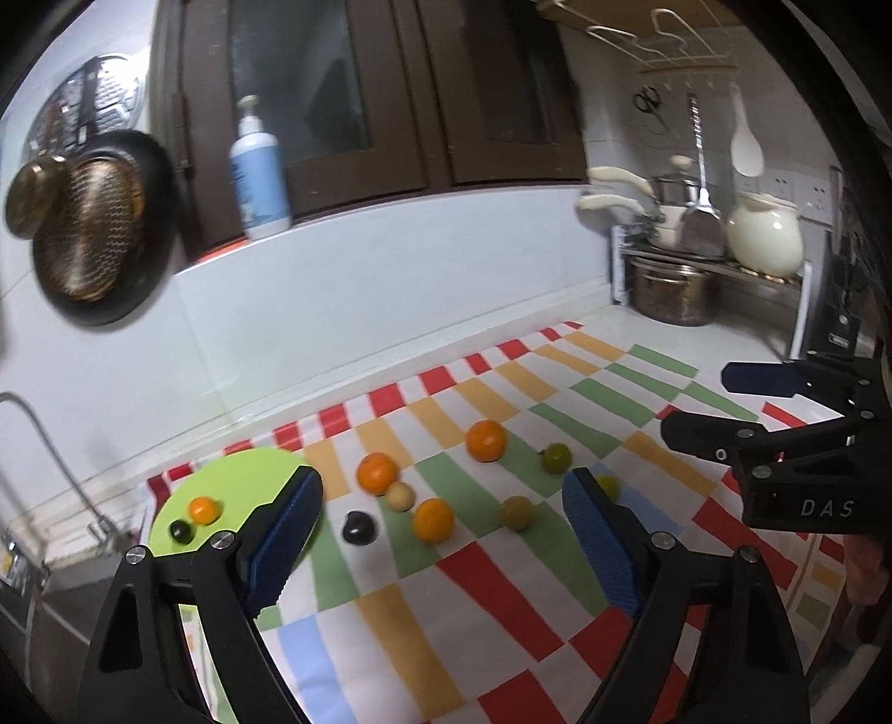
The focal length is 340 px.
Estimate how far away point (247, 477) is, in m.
0.335
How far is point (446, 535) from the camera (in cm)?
24.5
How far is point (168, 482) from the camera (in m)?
0.326
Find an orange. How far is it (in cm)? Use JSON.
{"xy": [434, 521], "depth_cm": 24.3}
